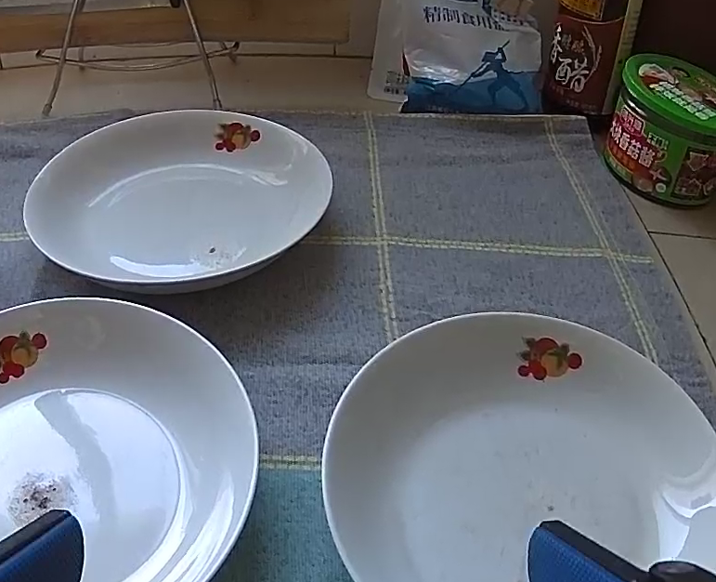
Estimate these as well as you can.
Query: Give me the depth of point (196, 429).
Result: about 28.0 centimetres
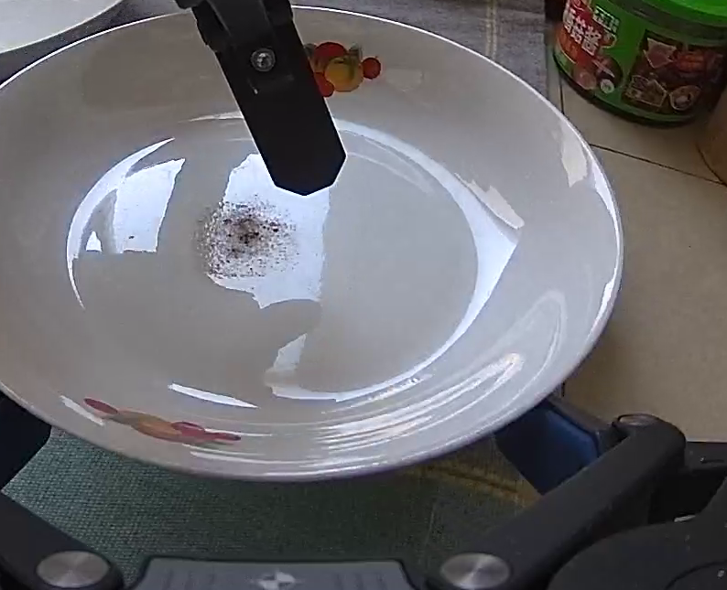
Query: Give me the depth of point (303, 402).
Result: about 13.9 centimetres
